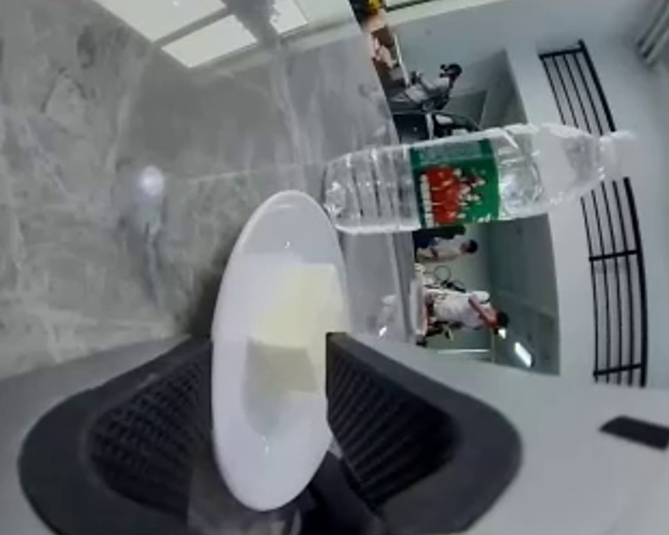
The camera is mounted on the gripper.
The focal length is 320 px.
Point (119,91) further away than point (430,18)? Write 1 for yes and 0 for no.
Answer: 0
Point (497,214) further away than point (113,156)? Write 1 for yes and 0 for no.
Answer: 1
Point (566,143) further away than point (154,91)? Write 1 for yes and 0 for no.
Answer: 1
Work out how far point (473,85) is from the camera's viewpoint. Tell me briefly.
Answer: Point (473,85) sits 196.2 inches from the camera.
